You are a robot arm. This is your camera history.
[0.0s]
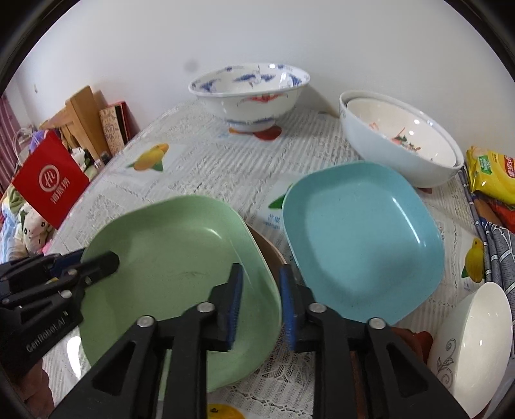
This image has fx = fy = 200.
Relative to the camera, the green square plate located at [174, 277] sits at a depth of 14.0 cm.
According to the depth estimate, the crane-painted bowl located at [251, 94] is 19.1 cm from the camera.
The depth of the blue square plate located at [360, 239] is 16.3 cm.
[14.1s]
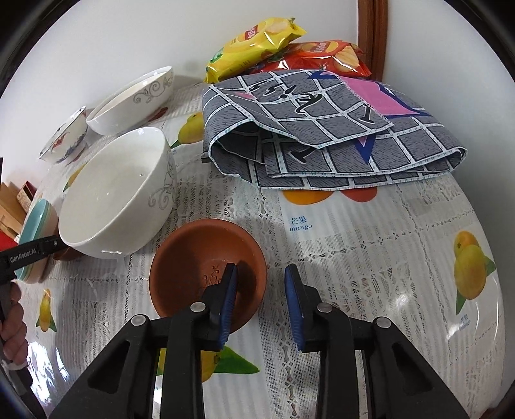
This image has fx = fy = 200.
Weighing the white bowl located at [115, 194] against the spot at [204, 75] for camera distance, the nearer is the white bowl located at [115, 194].
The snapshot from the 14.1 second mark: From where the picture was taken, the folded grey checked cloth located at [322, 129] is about 15.5 cm away.
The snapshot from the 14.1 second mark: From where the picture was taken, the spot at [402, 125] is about 14.5 cm away.
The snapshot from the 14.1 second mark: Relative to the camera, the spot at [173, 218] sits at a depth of 16.1 cm.
